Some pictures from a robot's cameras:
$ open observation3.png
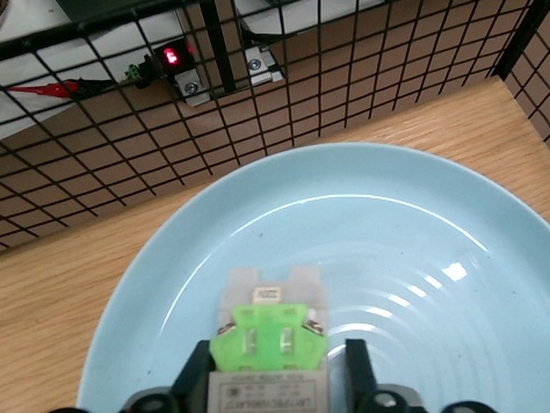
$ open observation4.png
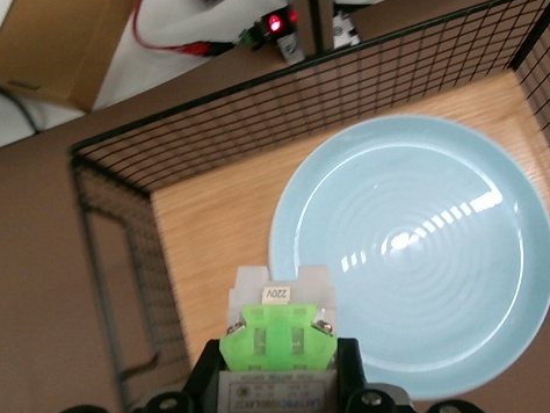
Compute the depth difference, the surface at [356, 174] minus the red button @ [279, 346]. Around 16.5 cm.
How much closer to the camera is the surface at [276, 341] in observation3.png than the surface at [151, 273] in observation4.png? 18.9 cm.
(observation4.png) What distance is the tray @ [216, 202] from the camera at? Around 33.1 cm.
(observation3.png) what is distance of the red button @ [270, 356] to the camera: Around 14.3 cm.
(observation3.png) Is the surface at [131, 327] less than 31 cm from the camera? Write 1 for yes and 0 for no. 1
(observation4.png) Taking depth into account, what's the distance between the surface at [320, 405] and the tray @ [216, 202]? Around 21.1 cm.
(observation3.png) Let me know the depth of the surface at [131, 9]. Around 11.4 cm.
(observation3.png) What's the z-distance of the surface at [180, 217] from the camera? Around 16.9 cm.
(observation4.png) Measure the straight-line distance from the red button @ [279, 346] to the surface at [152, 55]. Around 48.3 cm.
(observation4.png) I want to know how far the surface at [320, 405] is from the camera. Around 13.8 cm.
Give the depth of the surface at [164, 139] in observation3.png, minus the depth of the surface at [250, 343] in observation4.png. 23.6 cm.
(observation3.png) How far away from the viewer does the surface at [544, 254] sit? Around 15.6 cm.
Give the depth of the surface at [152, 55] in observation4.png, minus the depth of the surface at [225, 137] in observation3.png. 16.4 cm.
